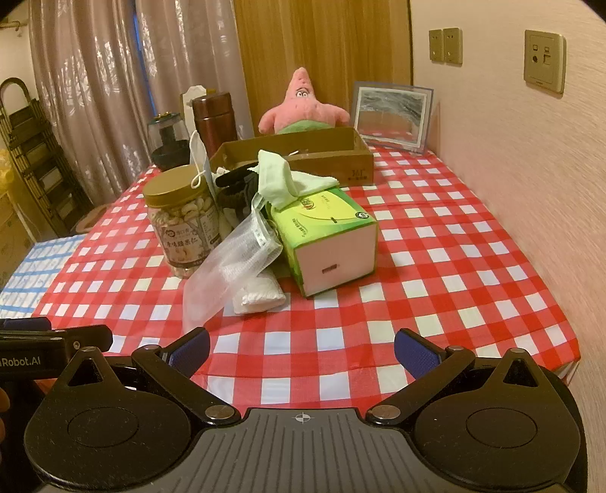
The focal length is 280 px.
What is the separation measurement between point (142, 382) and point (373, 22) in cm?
91.4

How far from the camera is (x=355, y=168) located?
0.505 meters

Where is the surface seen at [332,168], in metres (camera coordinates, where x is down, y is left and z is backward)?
(-0.173, -0.055, -0.505)

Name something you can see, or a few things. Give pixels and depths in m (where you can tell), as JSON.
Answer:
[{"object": "open cardboard box", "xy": [303, 152]}, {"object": "pale green cloth", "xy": [280, 182], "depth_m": 0.317}, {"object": "face mask", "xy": [199, 159], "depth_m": 0.320}, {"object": "brown canister", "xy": [214, 118], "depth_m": 0.646}, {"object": "pink starfish plush", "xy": [303, 106], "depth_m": 0.637}, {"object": "white mesh bag", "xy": [227, 266]}]

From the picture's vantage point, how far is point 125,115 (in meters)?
1.420

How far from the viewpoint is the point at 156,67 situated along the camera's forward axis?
1261 mm

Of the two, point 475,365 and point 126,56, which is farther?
point 126,56

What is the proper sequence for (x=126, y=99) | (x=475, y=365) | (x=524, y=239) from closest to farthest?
(x=475, y=365) → (x=524, y=239) → (x=126, y=99)

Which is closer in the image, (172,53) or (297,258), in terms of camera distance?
(297,258)

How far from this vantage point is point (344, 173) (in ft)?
1.679

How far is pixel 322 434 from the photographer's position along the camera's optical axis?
5.5 cm

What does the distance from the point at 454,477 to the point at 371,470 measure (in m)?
0.017

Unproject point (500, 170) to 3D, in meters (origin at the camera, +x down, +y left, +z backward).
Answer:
(-0.158, -0.338, -0.382)

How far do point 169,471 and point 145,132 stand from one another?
197.0 centimetres

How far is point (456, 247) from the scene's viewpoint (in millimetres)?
367

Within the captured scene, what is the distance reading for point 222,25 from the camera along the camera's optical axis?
113.7 cm

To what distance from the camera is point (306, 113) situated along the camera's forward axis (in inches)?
25.12

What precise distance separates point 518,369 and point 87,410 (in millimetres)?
131
